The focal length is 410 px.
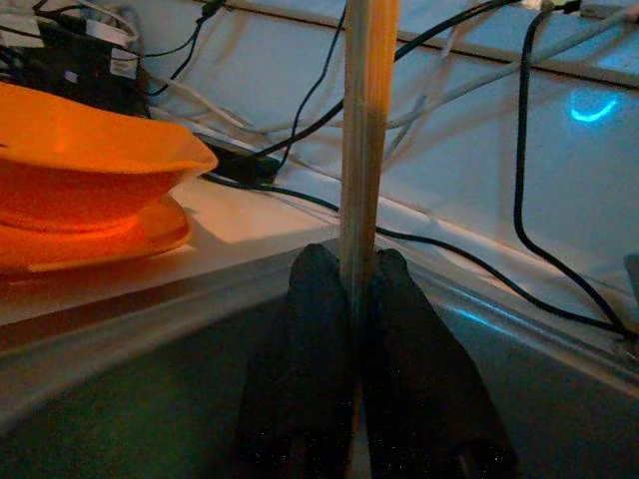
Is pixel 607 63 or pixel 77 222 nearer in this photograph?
pixel 77 222

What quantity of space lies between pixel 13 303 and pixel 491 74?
0.338m

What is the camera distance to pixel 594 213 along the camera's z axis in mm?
346

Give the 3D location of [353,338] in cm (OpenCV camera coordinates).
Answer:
(0.7, 2.1, 8.2)

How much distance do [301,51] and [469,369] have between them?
0.461m

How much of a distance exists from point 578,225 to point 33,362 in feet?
1.301

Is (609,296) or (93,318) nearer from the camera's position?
(93,318)

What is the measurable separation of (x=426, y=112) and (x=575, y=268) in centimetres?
19.6

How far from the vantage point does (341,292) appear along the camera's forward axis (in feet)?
0.259

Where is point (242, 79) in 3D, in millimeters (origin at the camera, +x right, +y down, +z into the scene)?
(-101, -201, 518)

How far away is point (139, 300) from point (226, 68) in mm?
415

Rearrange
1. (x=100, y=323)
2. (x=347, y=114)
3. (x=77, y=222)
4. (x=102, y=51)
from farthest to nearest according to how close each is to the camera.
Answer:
(x=102, y=51) > (x=77, y=222) > (x=100, y=323) > (x=347, y=114)

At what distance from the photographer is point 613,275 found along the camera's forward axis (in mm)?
351

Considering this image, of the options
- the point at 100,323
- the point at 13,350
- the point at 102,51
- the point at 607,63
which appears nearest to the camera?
the point at 13,350

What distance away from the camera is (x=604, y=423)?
0.940 ft

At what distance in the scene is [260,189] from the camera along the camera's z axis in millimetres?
468

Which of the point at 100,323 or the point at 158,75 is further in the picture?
the point at 158,75

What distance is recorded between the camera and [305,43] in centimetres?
45.4

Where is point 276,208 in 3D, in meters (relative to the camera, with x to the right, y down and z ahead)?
(-0.048, -0.029, 0.432)

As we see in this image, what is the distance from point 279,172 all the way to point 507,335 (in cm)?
31.3

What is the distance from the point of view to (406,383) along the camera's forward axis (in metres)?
0.062

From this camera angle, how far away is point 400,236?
0.432 m

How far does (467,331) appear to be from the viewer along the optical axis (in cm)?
32.5
